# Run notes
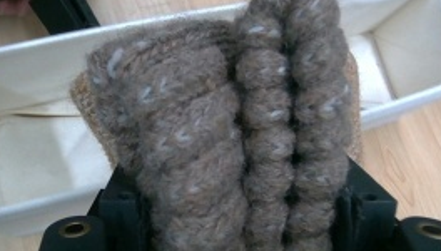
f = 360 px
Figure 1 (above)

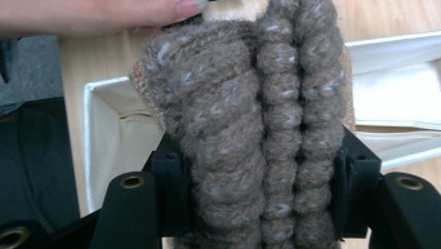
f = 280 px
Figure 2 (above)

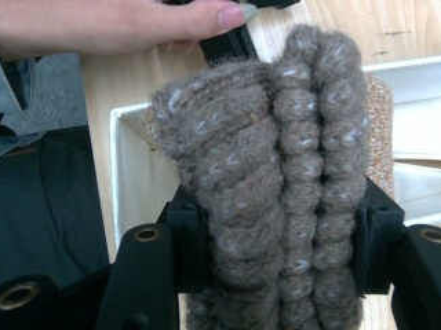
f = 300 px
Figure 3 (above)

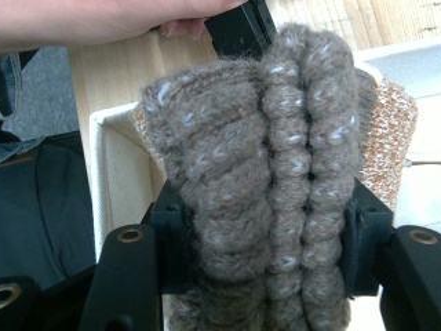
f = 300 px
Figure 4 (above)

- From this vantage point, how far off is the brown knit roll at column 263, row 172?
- approx. 78 millimeters
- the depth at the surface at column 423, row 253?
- approx. 62 millimeters
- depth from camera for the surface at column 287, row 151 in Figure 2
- approx. 77 millimeters
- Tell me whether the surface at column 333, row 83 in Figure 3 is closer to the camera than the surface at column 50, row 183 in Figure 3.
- yes
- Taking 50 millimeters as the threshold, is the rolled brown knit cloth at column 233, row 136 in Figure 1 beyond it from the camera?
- yes
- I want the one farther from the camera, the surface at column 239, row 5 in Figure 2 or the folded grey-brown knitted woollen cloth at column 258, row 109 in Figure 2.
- the surface at column 239, row 5 in Figure 2
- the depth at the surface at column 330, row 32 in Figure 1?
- approx. 78 millimeters
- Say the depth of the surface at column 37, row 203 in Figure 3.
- approx. 325 millimeters
